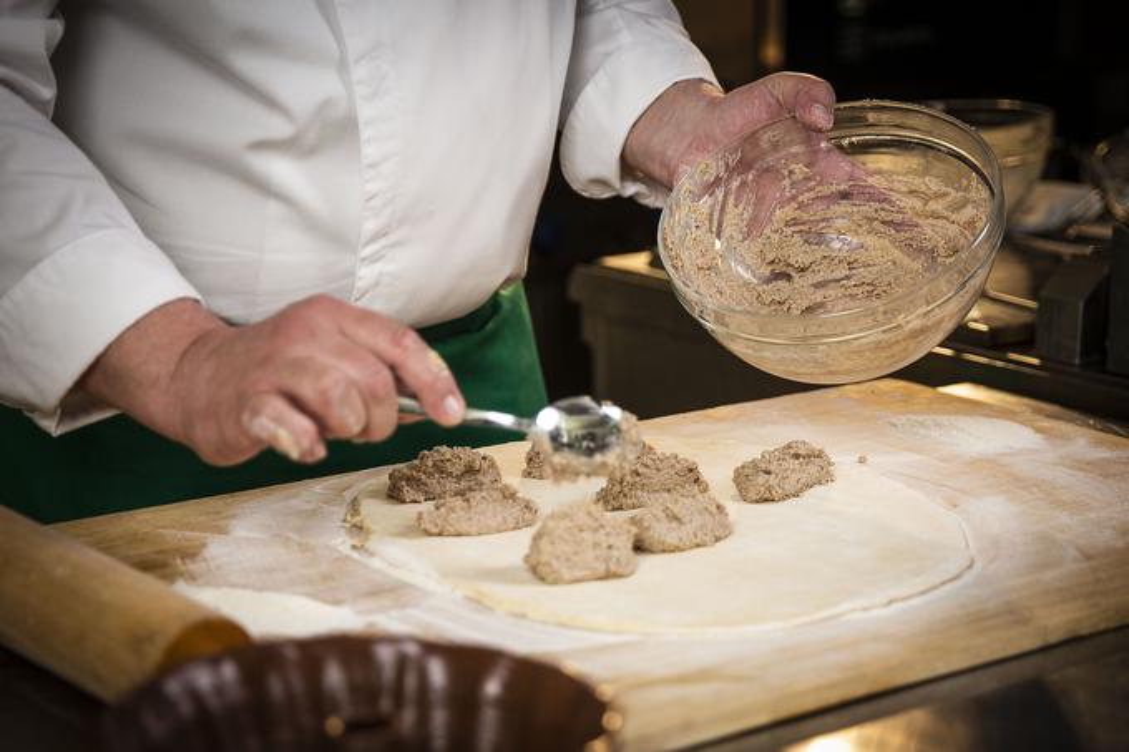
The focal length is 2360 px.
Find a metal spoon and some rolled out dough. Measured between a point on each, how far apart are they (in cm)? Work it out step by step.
Metal spoon: at (555, 425), depth ≈ 117.1 cm
Rolled out dough: at (718, 580), depth ≈ 114.1 cm
Gap across the image ≈ 10.8 cm
Depth gap = 117.1 − 114.1 = 3.0 cm
Distance = √(gap across the image² + depth gap²) = √(10.8² + 3.0²) = 11.2 cm
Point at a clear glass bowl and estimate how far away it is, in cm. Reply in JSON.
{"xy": [766, 191], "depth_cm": 139.2}
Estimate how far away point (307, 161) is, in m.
1.30
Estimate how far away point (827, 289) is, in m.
1.35
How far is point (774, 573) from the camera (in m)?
1.15
